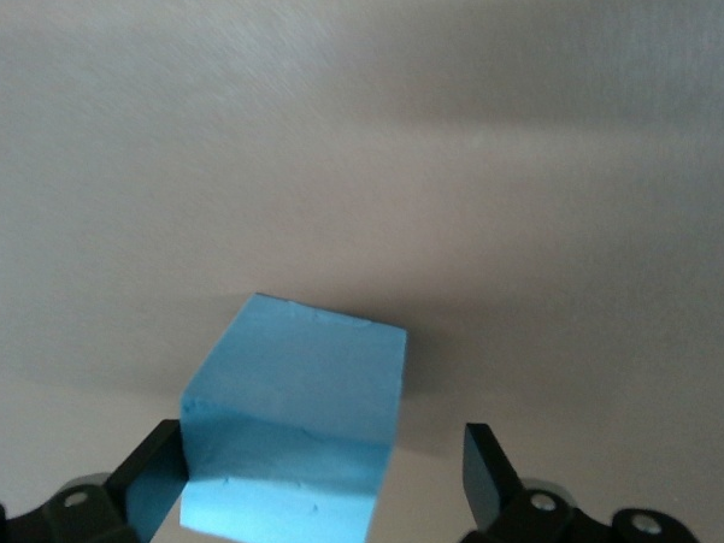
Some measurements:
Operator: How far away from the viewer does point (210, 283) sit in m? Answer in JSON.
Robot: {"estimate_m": 0.167}
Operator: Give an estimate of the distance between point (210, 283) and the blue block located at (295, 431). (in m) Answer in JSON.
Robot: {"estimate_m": 0.069}
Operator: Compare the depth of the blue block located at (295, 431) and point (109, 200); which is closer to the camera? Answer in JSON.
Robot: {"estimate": "blue block located at (295, 431)"}
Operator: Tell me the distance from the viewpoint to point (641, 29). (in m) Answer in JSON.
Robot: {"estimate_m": 0.119}
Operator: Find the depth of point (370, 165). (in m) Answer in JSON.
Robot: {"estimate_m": 0.142}
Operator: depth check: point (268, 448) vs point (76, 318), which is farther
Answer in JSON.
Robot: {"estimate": "point (76, 318)"}
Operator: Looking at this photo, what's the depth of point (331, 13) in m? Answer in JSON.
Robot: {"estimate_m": 0.127}
